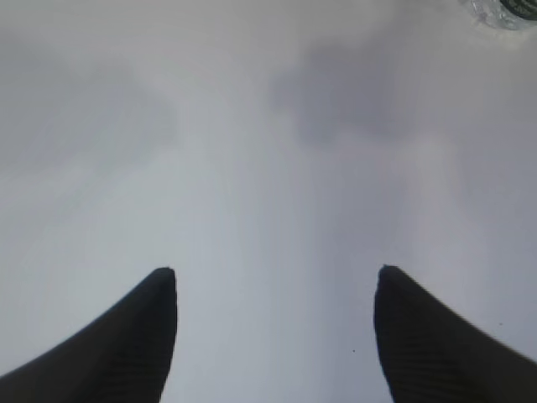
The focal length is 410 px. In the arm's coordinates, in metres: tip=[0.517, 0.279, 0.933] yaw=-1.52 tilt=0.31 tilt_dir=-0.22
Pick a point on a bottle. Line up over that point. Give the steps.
Bottle: at (506, 14)
Where the gripper would land: (253, 218)
Error right in the image ≈ 0.155 m
Error up in the image ≈ 0.129 m
Image right, in the arm's axes = (cos(yaw), sin(yaw)) = (cos(-1.52), sin(-1.52)) = (0.051, -0.999)
Image up, in the arm's axes = (-sin(yaw), cos(yaw)) = (0.999, 0.051)
Move = error right × image right + error up × image up = 0.155 × (0.051, -0.999) + 0.129 × (0.999, 0.051) = (0.137, -0.148) m
Target = tip + move = (0.517, 0.279) + (0.137, -0.148) = (0.654, 0.131) m
Distance to move = √(0.137² + (-0.148)²) = 0.202 m
Lined up to begin with (within 0.02 m)? 0.202 ≥ 0.02, so no
